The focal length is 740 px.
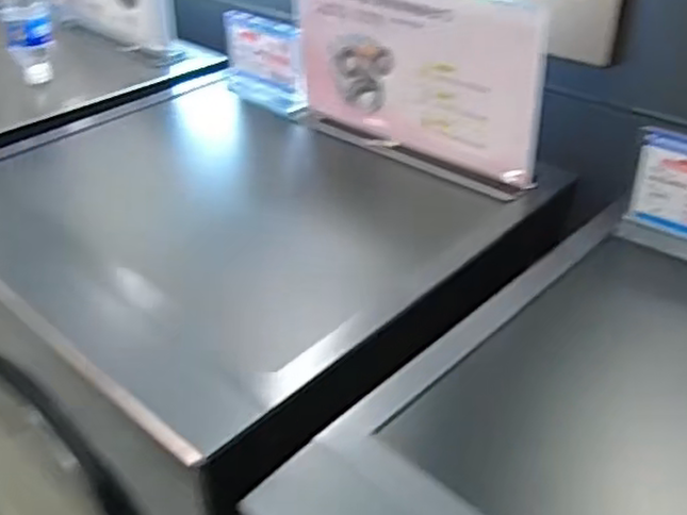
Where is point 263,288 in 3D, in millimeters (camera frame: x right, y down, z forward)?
(-157, 58, 1443)

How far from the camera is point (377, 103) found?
3.093 ft

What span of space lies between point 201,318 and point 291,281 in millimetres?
189

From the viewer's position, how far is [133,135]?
1280 millimetres

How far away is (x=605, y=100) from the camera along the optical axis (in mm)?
916

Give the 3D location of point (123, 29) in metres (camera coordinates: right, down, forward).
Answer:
(-0.409, -0.424, 1.315)

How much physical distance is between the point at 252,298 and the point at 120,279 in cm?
25.4

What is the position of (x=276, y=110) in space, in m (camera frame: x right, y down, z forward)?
(-0.103, -0.226, 1.102)

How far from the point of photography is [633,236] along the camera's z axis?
2.582ft

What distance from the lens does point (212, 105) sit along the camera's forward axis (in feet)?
4.27

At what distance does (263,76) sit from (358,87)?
20.5cm

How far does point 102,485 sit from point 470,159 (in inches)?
21.13

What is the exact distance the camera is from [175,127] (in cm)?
130.4

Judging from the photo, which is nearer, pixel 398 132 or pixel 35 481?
pixel 398 132

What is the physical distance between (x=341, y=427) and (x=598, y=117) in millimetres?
577

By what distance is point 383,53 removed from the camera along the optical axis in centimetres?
90.3

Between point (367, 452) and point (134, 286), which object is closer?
point (367, 452)

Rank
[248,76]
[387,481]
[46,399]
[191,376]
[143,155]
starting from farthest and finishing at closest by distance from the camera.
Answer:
[191,376] > [143,155] > [248,76] > [46,399] > [387,481]

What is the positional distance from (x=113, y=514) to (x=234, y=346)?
69.5cm

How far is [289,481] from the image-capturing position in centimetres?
51.5

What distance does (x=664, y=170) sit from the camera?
731 mm

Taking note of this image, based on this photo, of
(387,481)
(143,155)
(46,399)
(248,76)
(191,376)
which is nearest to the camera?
(387,481)
